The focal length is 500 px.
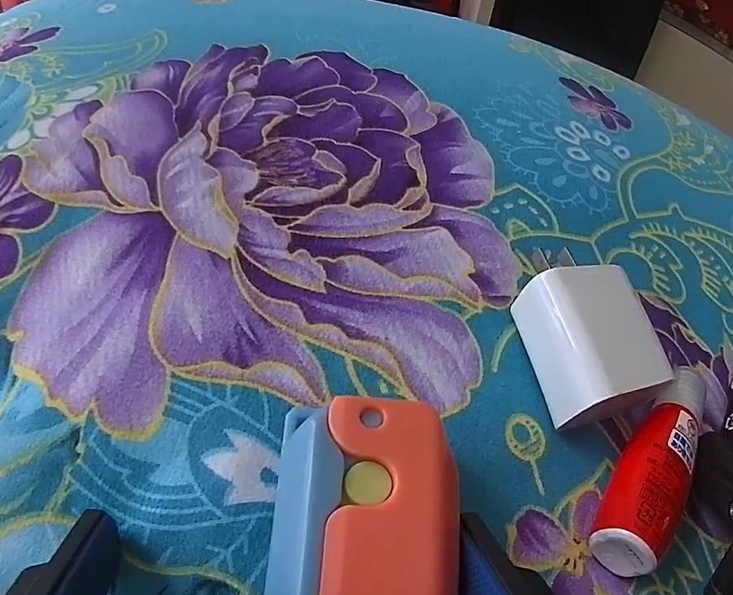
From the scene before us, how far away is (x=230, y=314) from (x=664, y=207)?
0.211 meters

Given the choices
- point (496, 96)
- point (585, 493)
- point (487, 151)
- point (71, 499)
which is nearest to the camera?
point (71, 499)

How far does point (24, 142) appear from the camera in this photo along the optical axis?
17.8cm

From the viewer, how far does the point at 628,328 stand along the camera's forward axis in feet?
0.449

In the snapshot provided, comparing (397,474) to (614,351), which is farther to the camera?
(614,351)

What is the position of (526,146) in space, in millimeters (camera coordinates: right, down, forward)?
(76, -72, 219)

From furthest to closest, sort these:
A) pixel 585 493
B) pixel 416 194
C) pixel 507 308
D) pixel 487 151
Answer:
pixel 487 151, pixel 416 194, pixel 507 308, pixel 585 493

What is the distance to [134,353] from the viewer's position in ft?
0.426

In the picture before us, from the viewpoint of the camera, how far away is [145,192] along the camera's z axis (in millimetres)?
167

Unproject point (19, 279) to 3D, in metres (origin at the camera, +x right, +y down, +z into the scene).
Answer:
(-0.115, -0.011, 0.138)

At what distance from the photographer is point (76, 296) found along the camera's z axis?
13.8 cm

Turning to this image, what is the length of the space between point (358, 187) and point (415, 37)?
0.495 ft

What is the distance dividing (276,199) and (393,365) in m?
0.074

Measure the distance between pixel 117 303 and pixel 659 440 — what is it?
16.9cm

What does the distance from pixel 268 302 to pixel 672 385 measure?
13.5 centimetres

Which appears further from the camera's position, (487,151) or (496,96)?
(496,96)

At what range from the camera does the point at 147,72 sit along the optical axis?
0.221 meters

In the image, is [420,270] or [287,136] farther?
[287,136]

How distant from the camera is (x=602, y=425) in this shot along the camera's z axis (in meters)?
0.143

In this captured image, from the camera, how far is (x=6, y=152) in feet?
0.563

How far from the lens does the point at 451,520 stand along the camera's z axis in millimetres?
99

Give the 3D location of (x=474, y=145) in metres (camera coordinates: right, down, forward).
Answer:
(0.049, -0.068, 0.212)

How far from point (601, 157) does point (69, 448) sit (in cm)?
25.4
